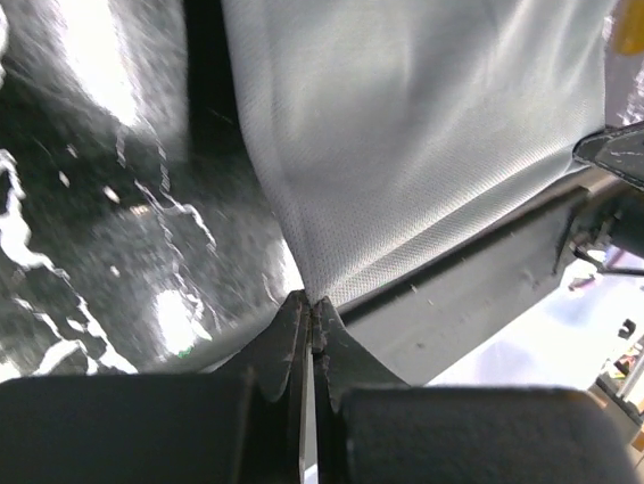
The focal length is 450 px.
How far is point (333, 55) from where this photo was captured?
164 mm

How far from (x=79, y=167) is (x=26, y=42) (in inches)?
1.44

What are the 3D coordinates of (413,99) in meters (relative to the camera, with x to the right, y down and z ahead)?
(0.040, -0.062, 0.194)

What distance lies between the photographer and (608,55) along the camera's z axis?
0.31 meters

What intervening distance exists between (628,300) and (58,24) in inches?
34.14

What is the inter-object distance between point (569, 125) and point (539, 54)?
53 mm

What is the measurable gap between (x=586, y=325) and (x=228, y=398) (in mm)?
733

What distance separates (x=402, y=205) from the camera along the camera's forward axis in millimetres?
190

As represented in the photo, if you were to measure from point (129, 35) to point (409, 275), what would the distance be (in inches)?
8.34

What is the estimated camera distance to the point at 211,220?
0.573 feet

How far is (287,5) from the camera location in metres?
0.15

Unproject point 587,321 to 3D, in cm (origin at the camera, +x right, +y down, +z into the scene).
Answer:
(38.3, 11.5, 63.7)

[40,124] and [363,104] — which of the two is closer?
[40,124]

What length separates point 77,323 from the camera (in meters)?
0.16

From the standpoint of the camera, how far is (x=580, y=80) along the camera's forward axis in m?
0.26

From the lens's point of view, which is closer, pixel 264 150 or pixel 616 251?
pixel 264 150

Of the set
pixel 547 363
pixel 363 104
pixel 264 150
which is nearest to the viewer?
pixel 264 150

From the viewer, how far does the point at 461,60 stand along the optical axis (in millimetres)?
203

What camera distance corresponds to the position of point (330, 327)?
10.6 cm

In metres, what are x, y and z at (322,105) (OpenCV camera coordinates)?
(0.000, -0.052, 0.168)

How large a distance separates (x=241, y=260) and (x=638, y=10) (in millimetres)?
325

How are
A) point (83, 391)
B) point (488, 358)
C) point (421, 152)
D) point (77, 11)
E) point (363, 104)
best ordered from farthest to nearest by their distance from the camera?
1. point (488, 358)
2. point (421, 152)
3. point (363, 104)
4. point (77, 11)
5. point (83, 391)

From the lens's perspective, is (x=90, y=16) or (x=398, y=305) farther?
(x=398, y=305)
